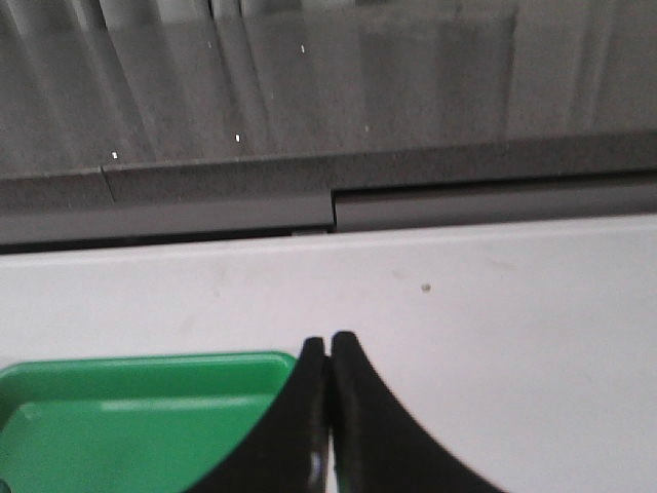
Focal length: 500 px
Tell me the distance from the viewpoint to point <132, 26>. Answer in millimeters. 1027 millimeters
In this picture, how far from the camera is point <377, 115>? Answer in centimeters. 55.3 centimeters
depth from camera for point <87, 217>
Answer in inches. 21.6 inches
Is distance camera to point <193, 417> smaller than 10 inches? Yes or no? no
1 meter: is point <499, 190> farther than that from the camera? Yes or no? no
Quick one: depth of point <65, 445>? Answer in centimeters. 36.5 centimeters
